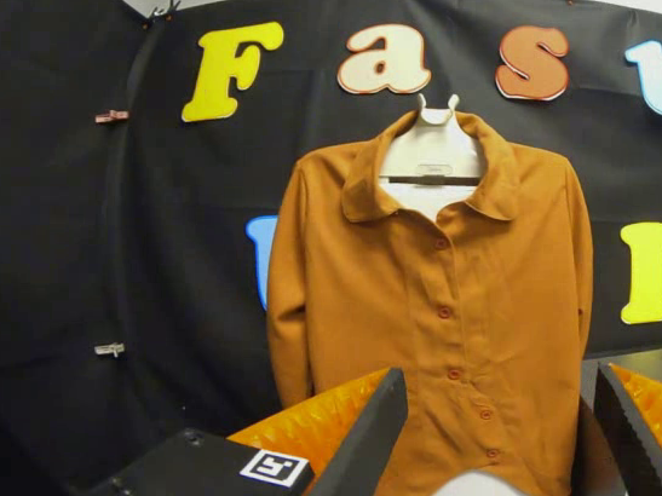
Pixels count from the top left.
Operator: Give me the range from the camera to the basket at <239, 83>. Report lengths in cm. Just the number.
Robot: Not in the image
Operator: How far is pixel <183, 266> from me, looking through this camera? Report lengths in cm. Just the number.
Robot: 103.8
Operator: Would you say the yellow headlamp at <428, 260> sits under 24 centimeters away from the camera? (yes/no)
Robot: Yellow headlamp not found
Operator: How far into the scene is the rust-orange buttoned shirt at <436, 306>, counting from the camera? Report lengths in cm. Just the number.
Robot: 48.2
